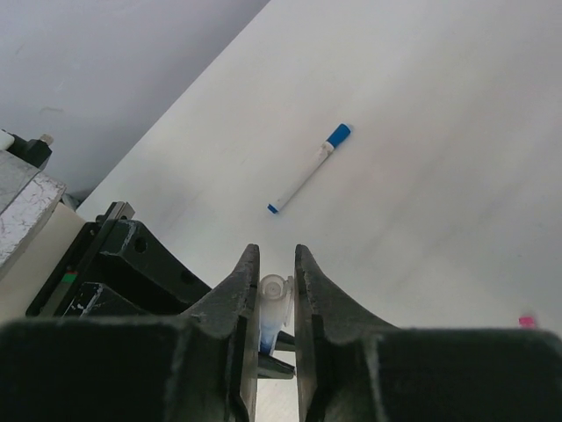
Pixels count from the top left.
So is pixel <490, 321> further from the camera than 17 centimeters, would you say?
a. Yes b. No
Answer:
a.
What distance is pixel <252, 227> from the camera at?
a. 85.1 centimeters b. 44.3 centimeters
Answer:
b.
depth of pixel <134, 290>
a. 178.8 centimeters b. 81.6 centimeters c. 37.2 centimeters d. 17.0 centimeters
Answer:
d.
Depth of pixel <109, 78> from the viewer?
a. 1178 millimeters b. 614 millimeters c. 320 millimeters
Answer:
b.
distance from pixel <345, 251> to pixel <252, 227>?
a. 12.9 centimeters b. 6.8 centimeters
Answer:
a.
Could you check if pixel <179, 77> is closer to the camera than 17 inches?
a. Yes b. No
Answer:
b.
